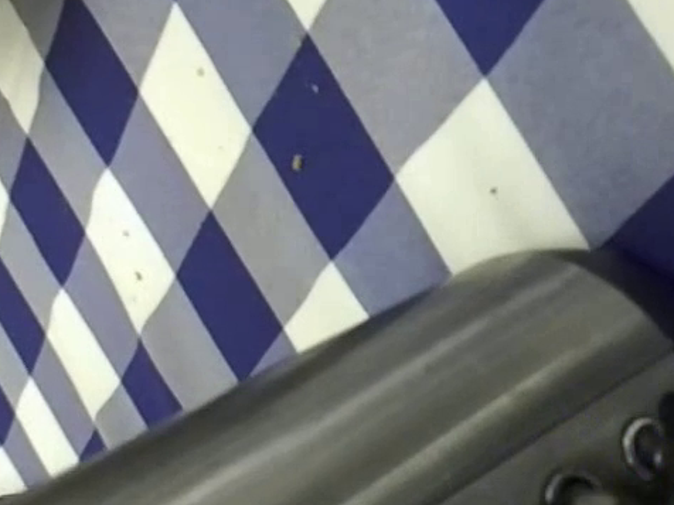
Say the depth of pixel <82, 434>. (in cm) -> Somewhere near 48.6 cm.
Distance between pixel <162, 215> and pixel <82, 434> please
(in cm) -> approx 15.9 cm
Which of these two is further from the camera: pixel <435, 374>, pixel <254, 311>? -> pixel <254, 311>
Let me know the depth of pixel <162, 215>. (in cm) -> Around 36.9 cm.
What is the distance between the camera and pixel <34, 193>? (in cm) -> The depth is 44.3 cm.
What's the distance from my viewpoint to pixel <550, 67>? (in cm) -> It's roughly 21.8 cm from the lens.
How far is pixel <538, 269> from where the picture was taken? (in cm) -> I'd say 19.8 cm.
